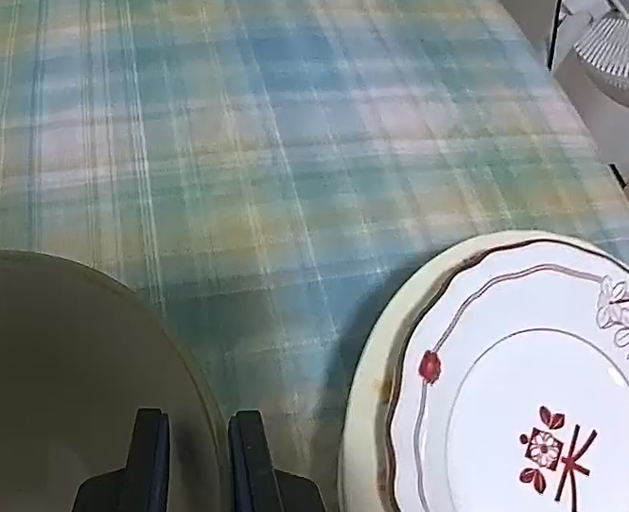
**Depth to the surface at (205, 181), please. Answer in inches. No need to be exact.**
12in

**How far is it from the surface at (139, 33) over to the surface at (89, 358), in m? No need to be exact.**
0.27m

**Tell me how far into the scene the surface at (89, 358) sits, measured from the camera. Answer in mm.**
137mm

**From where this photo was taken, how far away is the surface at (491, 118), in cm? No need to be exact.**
36cm

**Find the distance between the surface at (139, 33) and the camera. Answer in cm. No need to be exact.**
34cm

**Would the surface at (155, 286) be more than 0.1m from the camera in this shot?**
Yes

